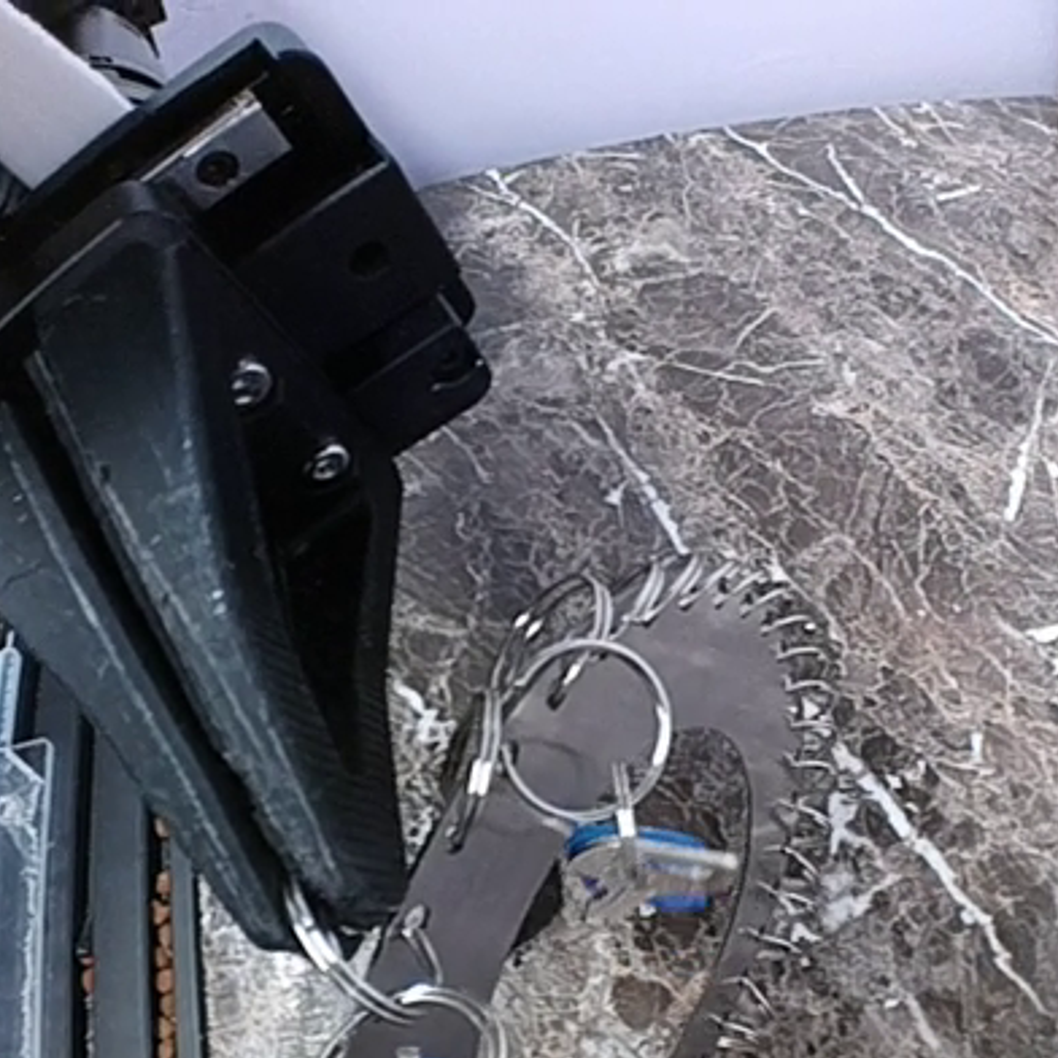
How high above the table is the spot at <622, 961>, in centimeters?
0.0
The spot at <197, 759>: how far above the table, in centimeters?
18.4
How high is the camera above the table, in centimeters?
26.1
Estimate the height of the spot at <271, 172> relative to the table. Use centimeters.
21.1
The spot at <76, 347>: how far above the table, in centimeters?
21.1
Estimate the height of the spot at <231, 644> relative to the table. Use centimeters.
19.1
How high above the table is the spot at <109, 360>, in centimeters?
20.9
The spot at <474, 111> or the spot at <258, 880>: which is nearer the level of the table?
spot at <474, 111>
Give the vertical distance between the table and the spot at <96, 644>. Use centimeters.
19.2
